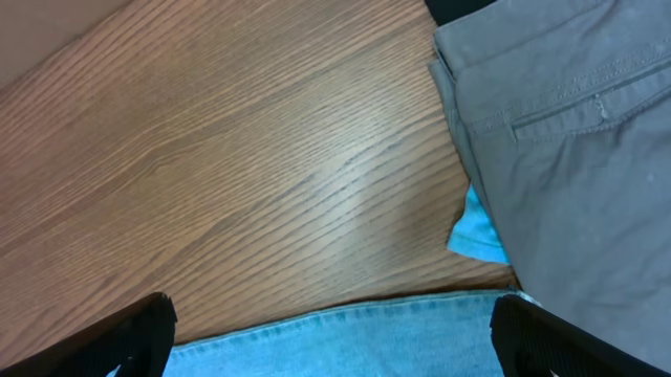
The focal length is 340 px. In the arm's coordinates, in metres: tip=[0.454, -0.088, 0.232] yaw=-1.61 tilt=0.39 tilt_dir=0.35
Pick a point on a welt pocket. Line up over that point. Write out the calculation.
Welt pocket: at (567, 136)
Where the gripper would land: (372, 206)
Offset right in the picture: about 0.157 m
Offset up in the picture: about 0.063 m
Picture right, in the arm's axes = (cos(yaw), sin(yaw)) = (cos(-1.61), sin(-1.61)) = (-0.039, -0.999)
Picture up, in the arm's axes = (-sin(yaw), cos(yaw)) = (0.999, -0.039)
Move = offset right * picture right + offset up * picture up = 0.157 * (-0.039, -0.999) + 0.063 * (0.999, -0.039) = (0.057, -0.159) m
Target = tip + move = (0.454, -0.088) + (0.057, -0.159) = (0.511, -0.247) m
Length of the move = sqrt(0.057^2 + (-0.159)^2) = 0.169 m
Lined up already (within 0.02 m)? 0.169 >= 0.02, so no
